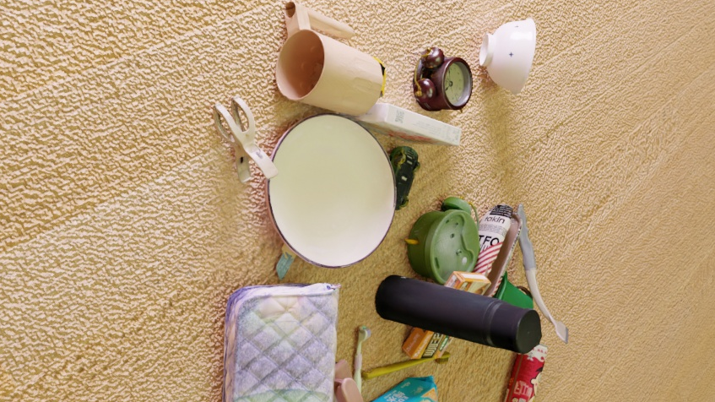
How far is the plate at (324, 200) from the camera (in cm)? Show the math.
Edges: (330, 114), (330, 268)
Actual span across the view ≈ 19.3 cm
Apparent span = 268 - 114 = 154 px
Focal length ≈ 770 px
Distance = focal length · actual span / apparent span = 770 · 19.3 / 154 = 96.5 cm
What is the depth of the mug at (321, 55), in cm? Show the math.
Edges: (286, 3), (367, 111)
Actual span across the view ≈ 16.4 cm
Apparent span = √((367 - 286)² + (111 - 3)²) = 135 px
Distance = focal length · actual span / apparent span = 770 · 16.4 / 135 = 93.5 cm
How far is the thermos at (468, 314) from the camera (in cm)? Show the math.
Edges: (375, 294), (541, 335)
Actual span across the view ≈ 23.6 cm
Apparent span = √((541 - 375)² + (335 - 294)²) = 171 px
Distance = focal length · actual span / apparent span = 770 · 23.6 / 171 = 106.3 cm
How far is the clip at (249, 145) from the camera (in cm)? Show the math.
Edges: (234, 96), (269, 179)
Actual span across the view ≈ 10.1 cm
Apparent span = √((269 - 234)² + (179 - 96)²) = 90 px
Distance = focal length · actual span / apparent span = 770 · 10.1 / 90 = 86.4 cm
